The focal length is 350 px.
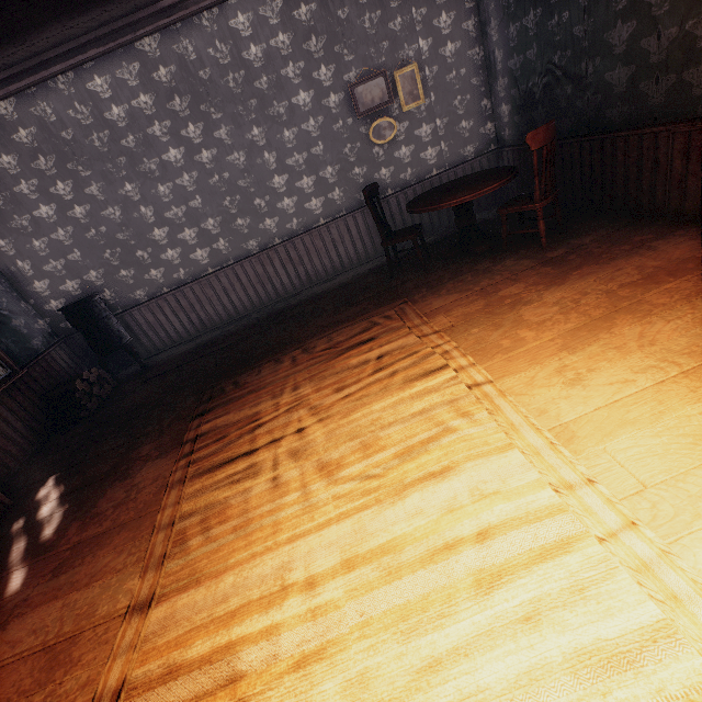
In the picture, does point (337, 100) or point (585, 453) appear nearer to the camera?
point (585, 453)

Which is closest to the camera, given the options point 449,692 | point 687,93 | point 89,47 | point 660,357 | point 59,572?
point 449,692

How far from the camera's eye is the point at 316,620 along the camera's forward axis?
5.17 feet

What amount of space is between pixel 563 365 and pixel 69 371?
22.2 ft

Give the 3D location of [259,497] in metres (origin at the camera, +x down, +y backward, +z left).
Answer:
(0.97, -2.34, 0.61)

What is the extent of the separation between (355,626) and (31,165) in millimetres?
6567

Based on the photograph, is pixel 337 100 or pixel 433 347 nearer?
pixel 433 347

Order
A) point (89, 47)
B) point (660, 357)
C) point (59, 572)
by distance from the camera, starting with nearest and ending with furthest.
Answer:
point (660, 357), point (59, 572), point (89, 47)

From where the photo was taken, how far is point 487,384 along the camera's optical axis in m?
2.46

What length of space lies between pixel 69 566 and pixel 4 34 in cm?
524

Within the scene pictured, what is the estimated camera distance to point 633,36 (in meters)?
3.22

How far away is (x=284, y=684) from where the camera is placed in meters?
1.42

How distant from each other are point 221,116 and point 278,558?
551 centimetres

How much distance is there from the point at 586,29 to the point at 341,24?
9.76 feet

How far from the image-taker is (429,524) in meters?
1.75

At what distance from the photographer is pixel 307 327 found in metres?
4.62

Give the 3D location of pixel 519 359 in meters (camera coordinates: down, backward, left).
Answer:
(0.06, -2.60, -1.25)

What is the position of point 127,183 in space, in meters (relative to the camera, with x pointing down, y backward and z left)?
(-2.40, -5.04, 3.20)

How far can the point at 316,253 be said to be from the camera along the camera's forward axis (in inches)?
233

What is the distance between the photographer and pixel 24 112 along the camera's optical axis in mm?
4508

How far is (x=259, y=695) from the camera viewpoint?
4.66 feet

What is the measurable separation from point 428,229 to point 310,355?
361 centimetres

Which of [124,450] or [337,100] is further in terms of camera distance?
[337,100]
